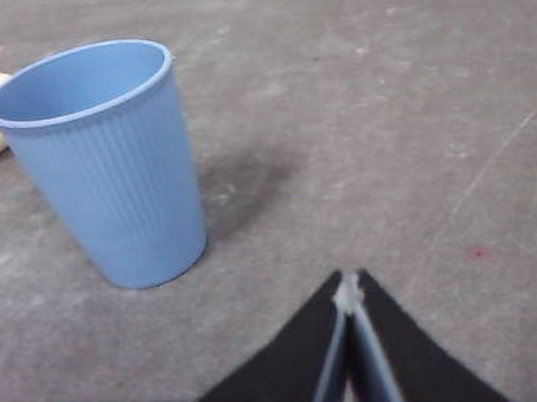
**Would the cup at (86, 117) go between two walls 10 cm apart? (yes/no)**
Yes.

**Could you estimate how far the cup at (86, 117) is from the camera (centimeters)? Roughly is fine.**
25 cm.

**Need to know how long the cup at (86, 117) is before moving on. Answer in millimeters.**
121 mm.

